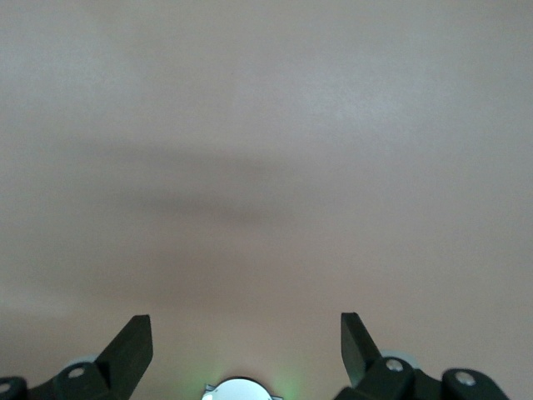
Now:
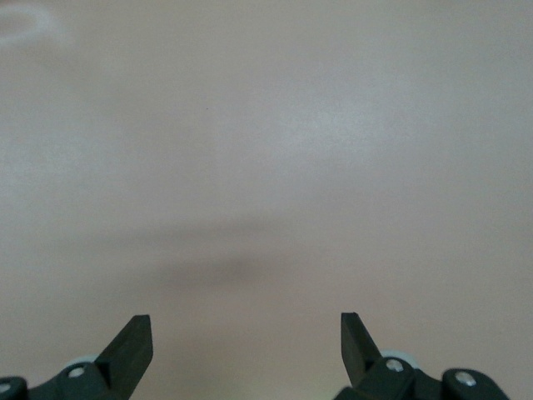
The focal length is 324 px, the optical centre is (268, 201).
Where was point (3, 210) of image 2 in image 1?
[12, 134]
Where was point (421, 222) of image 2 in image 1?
[420, 236]
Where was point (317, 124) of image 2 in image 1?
[342, 116]
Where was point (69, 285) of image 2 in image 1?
[67, 220]
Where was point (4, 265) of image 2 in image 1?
[7, 187]
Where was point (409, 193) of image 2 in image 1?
[416, 206]
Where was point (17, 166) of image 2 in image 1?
[29, 92]
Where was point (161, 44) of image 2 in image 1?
out of view
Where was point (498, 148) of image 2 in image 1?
[519, 181]
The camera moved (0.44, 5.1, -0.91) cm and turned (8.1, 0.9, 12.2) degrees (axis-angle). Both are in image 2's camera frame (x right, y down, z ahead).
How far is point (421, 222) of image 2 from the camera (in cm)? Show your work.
In image 1: (420, 236)
Lens distortion: small
Corrected for the turn = (420, 236) rotated by (-8.1, -0.9, -12.2) degrees = (425, 249)
Disparity in y = 249 − 222 = 27 px
Pixels from centre = 249 − 201 = 48 px
Depth = (focal length × move down − pixels from centre × move ahead) ÷ disparity = (324 × 5.1 − 48 × (-0.91)) ÷ 27 = (1652.4 − (-43.68)) ÷ 27 = 1696.08 ÷ 27 = 62.8 cm
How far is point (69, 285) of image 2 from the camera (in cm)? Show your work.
In image 1: (67, 220)
Lens distortion: small
Corrected for the turn = (67, 220) rotated by (-8.1, -0.9, -12.2) degrees = (68, 311)
Disparity in y = 311 − 285 = 26 px
Pixels from centre = 311 − 201 = 110 px
Depth = (focal length × move down − pixels from centre × move ahead) ÷ disparity = (324 × 5.1 − 110 × (-0.91)) ÷ 26 = (1652.4 − (-100.1)) ÷ 26 = 1752.5 ÷ 26 = 67.4 cm
